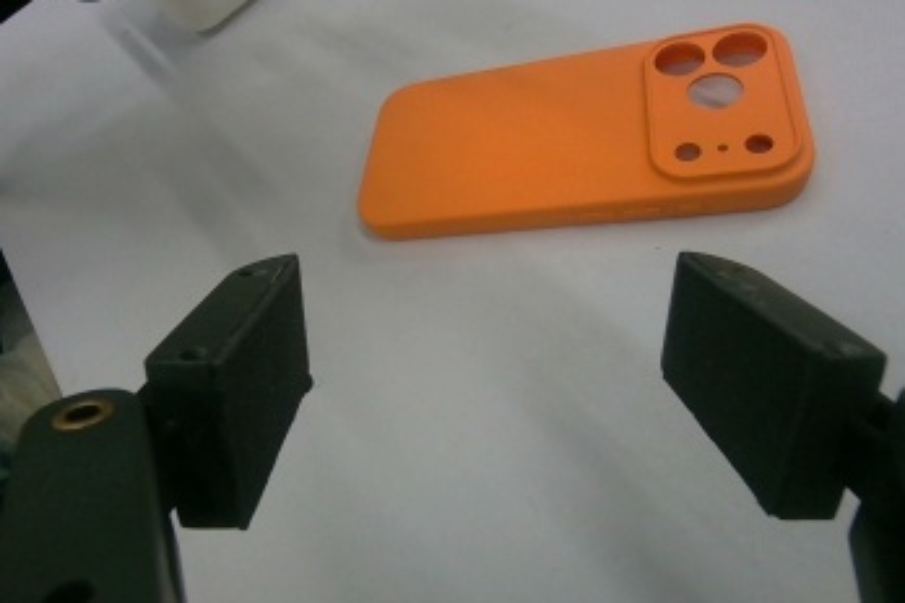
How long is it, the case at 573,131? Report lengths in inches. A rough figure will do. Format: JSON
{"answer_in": 6}
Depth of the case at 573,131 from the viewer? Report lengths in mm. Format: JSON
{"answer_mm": 199}
